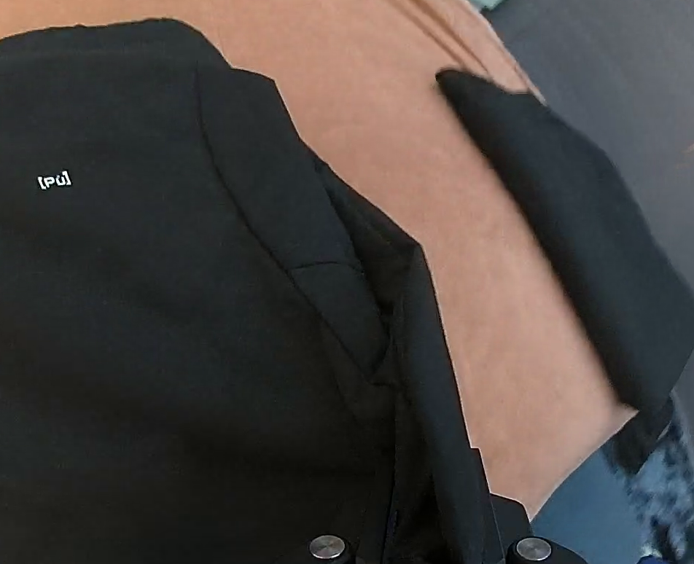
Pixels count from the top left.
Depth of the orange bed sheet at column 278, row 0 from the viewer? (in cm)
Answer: Roughly 37.0 cm
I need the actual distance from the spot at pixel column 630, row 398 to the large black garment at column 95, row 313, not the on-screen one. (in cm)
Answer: Roughly 43.2 cm
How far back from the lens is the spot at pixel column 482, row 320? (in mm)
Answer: Roughly 306 mm
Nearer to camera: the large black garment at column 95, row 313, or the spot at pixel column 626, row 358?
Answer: The large black garment at column 95, row 313
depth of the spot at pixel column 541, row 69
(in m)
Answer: Roughly 1.312 m
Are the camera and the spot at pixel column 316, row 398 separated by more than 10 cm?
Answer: Yep
